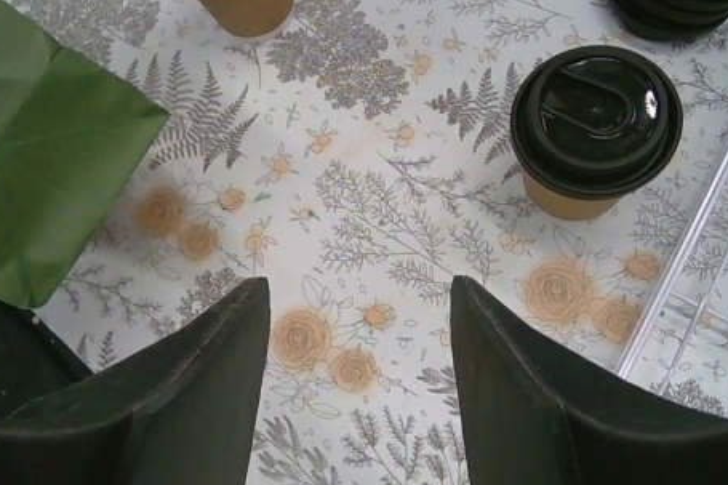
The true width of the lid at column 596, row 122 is 7.2 cm.
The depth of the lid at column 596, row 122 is 32.9 cm.
